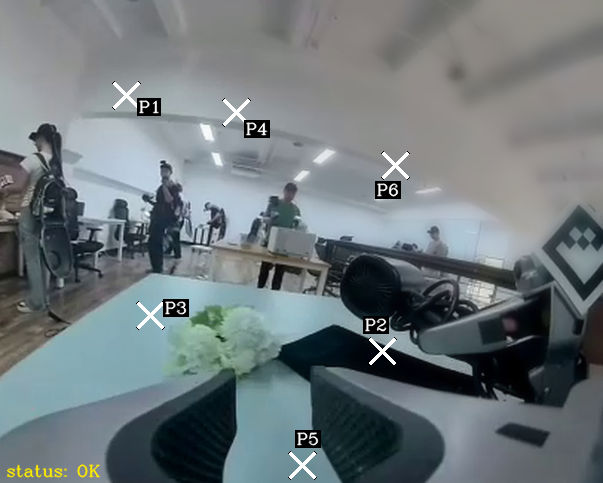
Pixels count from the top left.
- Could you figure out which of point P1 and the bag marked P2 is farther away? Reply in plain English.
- Point P1 sits farther back.
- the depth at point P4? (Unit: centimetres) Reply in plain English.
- Looks like 234.2 cm.
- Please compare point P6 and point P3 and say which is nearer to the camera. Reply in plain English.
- Point P3 is in front.
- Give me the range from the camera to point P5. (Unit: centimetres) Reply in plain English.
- Estimated at 15.4 cm.
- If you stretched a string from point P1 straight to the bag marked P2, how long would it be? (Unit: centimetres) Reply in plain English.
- 338.5 cm or so.
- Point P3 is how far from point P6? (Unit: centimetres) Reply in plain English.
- That's roughly 320.3 cm.
